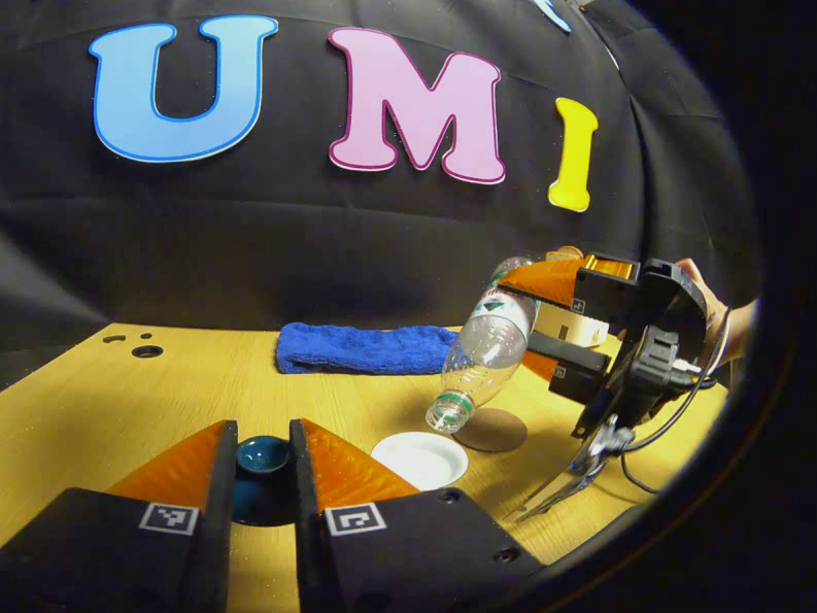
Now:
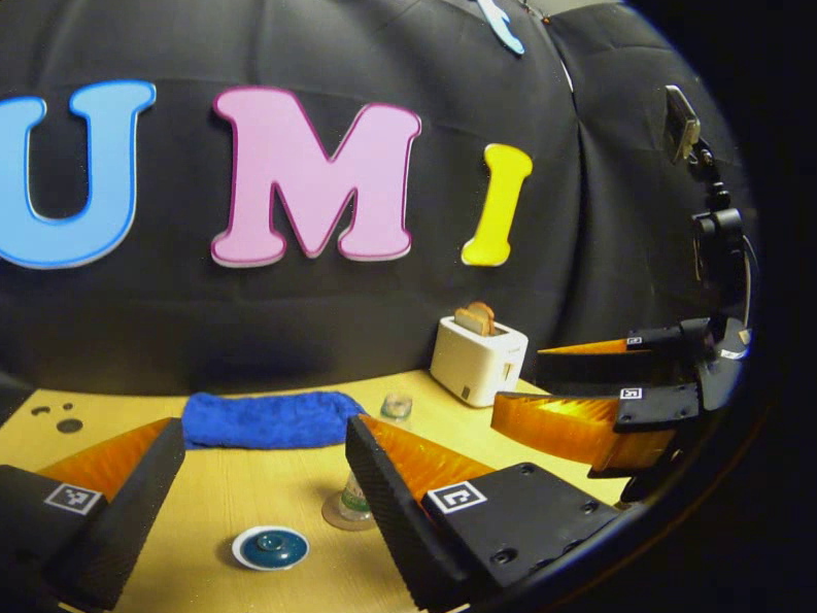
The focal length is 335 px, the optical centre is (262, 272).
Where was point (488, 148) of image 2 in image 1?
[559, 100]
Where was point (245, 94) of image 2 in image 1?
[354, 32]
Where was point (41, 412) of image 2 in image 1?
[115, 340]
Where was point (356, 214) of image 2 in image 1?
[456, 138]
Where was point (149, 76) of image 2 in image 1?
[270, 14]
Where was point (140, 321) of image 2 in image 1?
[250, 228]
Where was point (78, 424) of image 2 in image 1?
[157, 351]
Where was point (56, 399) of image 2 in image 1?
[133, 330]
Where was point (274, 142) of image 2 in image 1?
[383, 68]
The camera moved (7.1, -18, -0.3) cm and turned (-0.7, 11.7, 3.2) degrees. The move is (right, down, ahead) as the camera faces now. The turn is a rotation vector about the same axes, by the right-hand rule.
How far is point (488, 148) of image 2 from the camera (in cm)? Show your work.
Match in image 1: (559, 100)
Lens distortion: too large to triangulate
Depth ≈ 51.4 cm
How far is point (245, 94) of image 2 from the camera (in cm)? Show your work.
Match in image 1: (354, 32)
Lens distortion: too large to triangulate
Depth ≈ 43.6 cm
